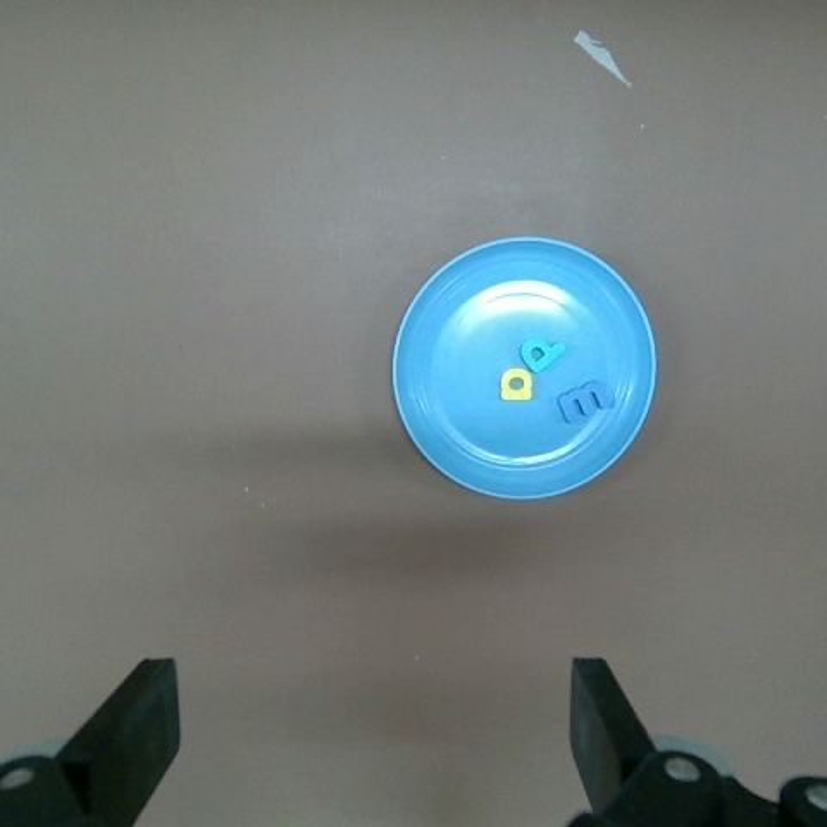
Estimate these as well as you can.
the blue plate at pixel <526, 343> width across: 197 mm.
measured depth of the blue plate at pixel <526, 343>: 513 mm.
